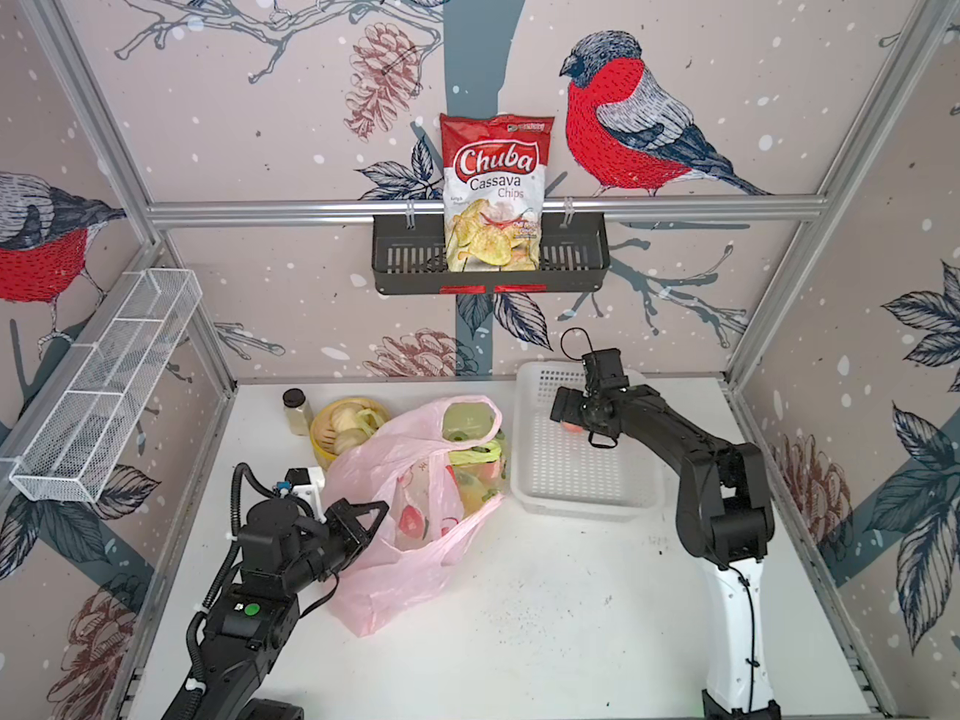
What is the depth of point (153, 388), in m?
0.799
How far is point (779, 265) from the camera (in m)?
1.052
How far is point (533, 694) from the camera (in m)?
0.808
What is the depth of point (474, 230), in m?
0.873
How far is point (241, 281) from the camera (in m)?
1.096
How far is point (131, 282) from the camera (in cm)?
88.8
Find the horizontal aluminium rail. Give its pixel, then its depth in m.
(675, 208), 0.955 m
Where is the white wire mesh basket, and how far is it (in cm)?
(104, 382), 80.0 cm
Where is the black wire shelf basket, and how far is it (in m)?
(409, 252), 0.958 m
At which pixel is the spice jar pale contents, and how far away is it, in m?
(295, 403), 1.063 m
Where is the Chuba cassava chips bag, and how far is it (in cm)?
(494, 215), 87.0 cm
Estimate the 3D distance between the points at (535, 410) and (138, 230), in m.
0.828
